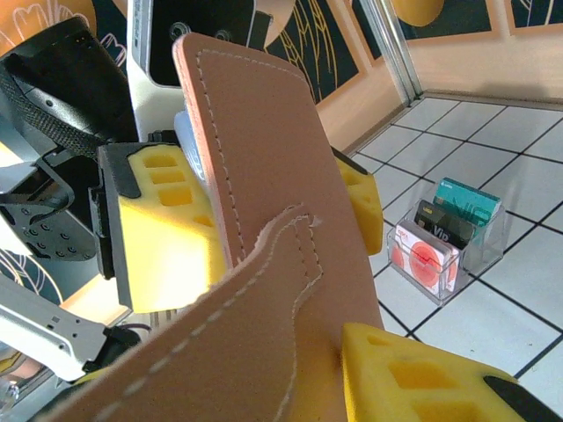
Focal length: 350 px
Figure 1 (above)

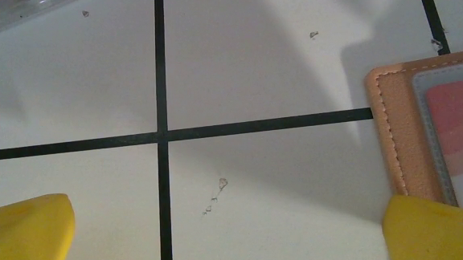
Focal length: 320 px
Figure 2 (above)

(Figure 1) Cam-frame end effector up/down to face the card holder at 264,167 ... Up
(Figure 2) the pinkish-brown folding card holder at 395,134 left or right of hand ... Right
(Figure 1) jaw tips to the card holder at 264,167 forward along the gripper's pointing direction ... 20 millimetres
